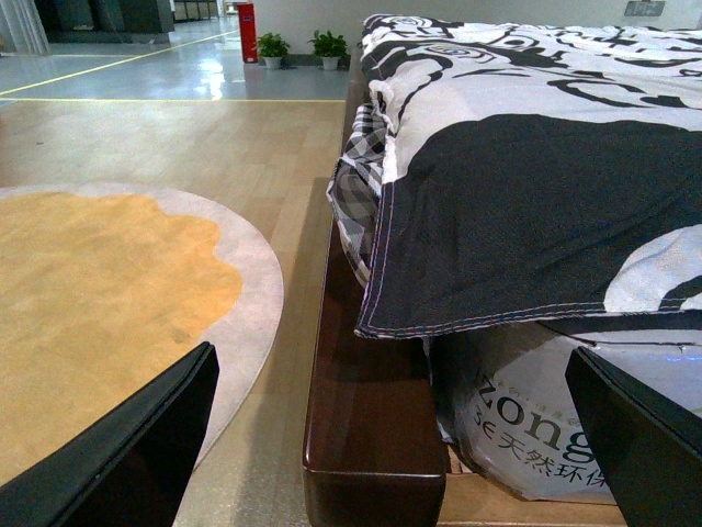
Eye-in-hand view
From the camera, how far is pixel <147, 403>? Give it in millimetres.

76 millimetres

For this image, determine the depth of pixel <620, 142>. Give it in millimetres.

166 millimetres

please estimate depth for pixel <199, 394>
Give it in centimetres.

9.0 centimetres

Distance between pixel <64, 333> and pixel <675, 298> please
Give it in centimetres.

91.9 centimetres

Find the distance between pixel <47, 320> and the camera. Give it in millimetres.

822 millimetres

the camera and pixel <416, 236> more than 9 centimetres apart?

yes

